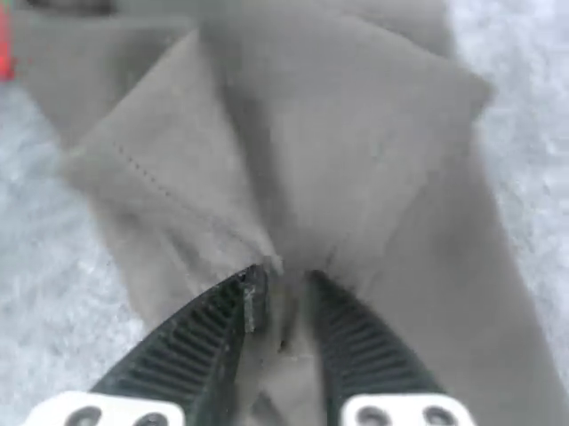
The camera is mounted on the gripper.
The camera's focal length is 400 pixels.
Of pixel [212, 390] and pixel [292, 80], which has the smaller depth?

Pixel [212, 390]

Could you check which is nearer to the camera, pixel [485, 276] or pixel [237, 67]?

Pixel [237, 67]

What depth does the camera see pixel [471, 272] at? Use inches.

~5.5 inches

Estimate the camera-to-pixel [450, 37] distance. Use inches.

~4.9 inches

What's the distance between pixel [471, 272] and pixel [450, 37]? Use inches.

~3.0 inches

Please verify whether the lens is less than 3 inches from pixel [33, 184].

No

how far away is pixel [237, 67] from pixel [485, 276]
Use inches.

~4.3 inches

